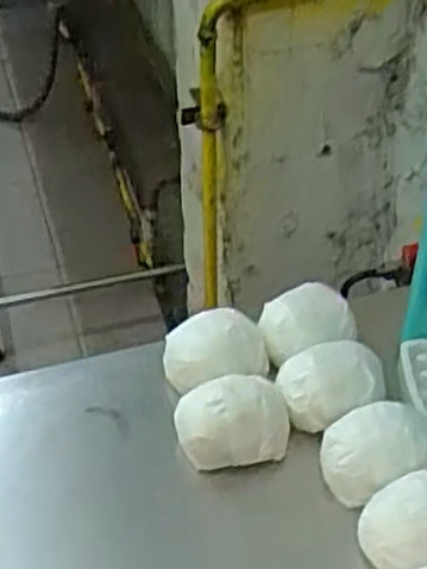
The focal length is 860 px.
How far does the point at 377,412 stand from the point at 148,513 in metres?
0.213

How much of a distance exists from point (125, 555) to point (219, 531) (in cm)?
8.2

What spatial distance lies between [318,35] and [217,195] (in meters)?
0.288

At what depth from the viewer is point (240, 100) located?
3.979ft

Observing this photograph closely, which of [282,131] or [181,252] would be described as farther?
[181,252]

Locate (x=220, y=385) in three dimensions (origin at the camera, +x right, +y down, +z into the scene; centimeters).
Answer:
(0.6, 8.7, 73.2)

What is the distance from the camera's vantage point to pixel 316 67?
1199mm

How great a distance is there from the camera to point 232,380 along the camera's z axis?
732 millimetres

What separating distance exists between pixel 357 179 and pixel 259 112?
0.226 meters

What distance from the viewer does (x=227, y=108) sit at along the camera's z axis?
4.046 feet

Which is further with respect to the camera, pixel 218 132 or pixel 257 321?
pixel 218 132

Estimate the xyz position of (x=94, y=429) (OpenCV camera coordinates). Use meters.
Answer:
(-0.108, 0.131, 0.767)

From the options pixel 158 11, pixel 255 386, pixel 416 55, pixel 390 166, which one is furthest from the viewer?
pixel 158 11

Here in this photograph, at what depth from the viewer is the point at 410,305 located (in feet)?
2.610

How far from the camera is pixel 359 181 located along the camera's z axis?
4.496ft

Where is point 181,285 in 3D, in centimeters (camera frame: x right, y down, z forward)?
(-7.0, 0.3, 187.0)

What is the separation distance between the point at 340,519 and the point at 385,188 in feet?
2.587

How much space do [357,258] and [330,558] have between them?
0.838 metres

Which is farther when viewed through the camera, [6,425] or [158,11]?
[158,11]

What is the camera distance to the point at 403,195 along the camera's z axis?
1.391 metres

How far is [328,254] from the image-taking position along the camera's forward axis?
144.4cm

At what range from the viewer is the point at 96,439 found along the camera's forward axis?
0.758 metres

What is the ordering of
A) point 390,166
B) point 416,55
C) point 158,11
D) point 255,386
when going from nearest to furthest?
point 255,386 → point 416,55 → point 390,166 → point 158,11
